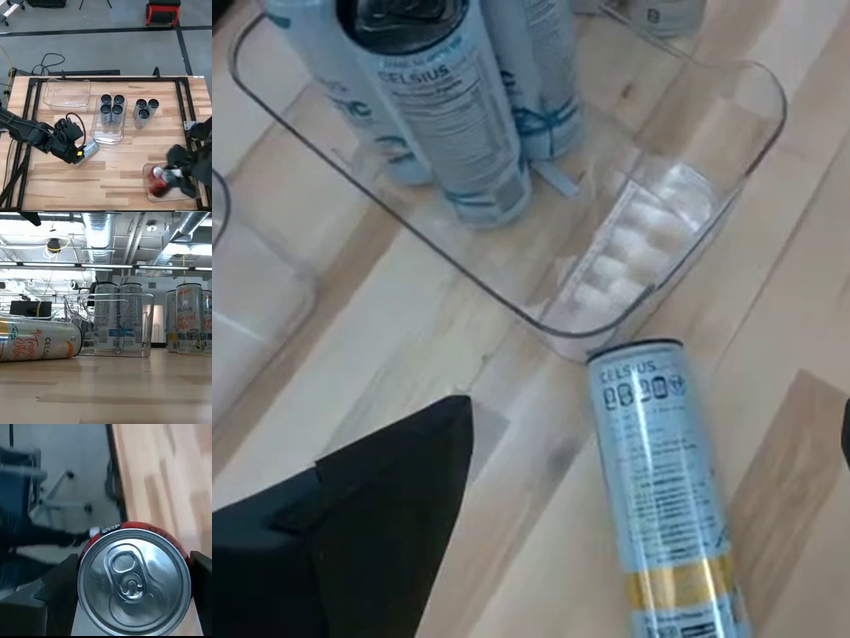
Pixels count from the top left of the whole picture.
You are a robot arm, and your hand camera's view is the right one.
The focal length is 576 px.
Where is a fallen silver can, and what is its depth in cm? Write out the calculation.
Location: (658, 478)
Opposite edges: (612, 504), (718, 484)
Apparent span = sqrt((718 - 612)**2 + (504 - 484)**2) = 108 px
Actual span ~ 5.4 cm
Depth = focal length * actual span / apparent span = 576 * 5.4 / 108 = 28.8 cm
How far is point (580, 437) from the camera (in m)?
0.339
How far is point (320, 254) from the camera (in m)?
0.377
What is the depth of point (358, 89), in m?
0.287
